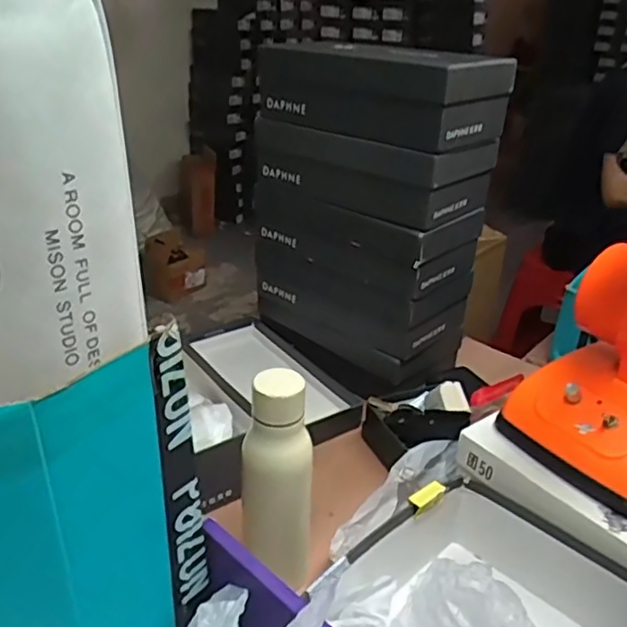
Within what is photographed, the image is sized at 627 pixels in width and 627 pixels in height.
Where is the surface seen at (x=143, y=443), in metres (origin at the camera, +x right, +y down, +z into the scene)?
(-0.113, 0.086, 0.422)

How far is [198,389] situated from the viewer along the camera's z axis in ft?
2.817

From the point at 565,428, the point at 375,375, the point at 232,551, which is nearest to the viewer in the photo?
the point at 232,551

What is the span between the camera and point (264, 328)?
3.427 ft

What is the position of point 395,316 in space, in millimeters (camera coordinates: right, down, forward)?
(108, 4, 833)

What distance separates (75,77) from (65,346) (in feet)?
0.464

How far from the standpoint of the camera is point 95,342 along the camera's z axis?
1.198ft

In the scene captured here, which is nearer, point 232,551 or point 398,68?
point 232,551

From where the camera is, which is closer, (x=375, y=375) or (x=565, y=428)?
(x=565, y=428)

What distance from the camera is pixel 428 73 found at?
0.689 m

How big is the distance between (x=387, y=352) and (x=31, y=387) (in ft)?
1.916

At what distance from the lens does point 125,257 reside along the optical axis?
0.372 meters

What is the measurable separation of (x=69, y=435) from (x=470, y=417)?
50.6cm

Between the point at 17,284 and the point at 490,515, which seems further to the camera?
the point at 490,515

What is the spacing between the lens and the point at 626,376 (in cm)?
65.8

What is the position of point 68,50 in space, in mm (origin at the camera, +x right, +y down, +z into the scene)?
(-118, -126, 306)

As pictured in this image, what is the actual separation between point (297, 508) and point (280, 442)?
0.085m

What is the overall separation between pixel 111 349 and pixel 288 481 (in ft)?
0.876

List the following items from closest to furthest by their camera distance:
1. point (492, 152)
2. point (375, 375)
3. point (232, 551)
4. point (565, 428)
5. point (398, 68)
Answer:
1. point (232, 551)
2. point (565, 428)
3. point (398, 68)
4. point (492, 152)
5. point (375, 375)

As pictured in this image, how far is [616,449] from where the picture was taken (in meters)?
0.603

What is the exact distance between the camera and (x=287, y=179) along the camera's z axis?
0.880 meters

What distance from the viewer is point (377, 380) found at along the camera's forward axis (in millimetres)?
919

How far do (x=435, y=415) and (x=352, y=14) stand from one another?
214.9cm
